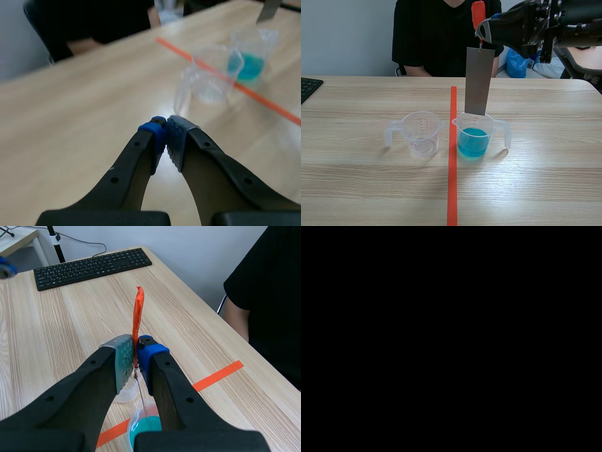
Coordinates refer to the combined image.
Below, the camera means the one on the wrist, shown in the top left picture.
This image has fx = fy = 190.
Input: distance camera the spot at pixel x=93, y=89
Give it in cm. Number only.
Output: 43.0
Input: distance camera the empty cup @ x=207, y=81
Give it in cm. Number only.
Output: 33.2
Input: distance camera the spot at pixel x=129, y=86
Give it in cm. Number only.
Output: 43.6
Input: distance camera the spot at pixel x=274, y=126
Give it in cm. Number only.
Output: 34.5
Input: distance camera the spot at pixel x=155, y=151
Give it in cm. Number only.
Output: 9.4
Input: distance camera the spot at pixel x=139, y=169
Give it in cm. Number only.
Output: 7.0
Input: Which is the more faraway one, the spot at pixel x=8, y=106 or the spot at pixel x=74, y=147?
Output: spot at pixel x=8, y=106
